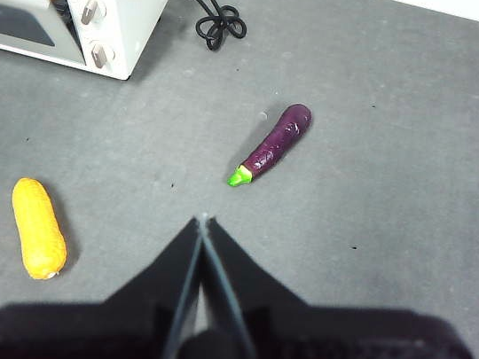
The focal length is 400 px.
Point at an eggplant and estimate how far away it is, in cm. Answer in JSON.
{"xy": [294, 121], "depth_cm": 55.9}
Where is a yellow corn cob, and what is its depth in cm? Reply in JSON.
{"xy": [43, 248], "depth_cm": 44.2}
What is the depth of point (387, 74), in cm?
67.5
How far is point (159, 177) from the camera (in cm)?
54.5
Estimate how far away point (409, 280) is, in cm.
49.1
